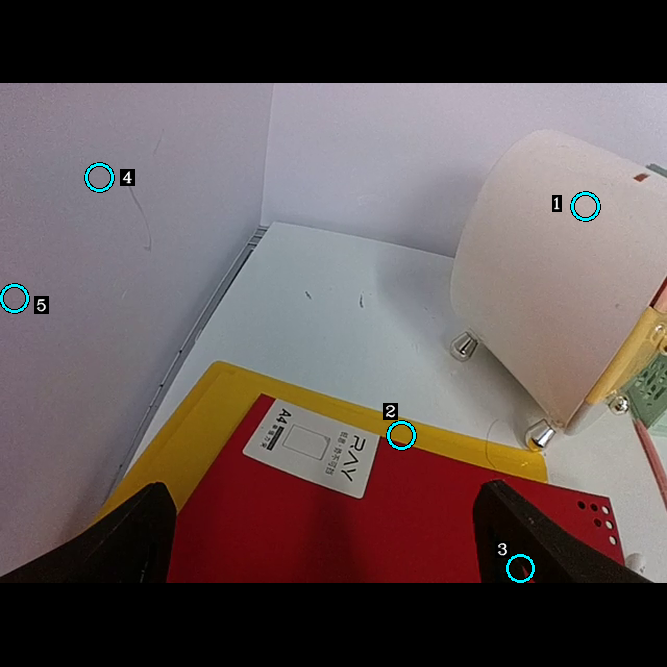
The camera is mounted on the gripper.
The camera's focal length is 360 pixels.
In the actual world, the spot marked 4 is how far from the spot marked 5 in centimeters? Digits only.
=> 8.2
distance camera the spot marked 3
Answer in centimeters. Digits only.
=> 7.4
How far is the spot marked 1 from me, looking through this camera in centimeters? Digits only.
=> 19.3
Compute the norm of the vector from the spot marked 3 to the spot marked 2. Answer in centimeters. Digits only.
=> 20.3
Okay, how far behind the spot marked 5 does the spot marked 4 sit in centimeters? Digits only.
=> 4.3
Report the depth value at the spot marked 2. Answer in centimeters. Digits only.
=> 27.6
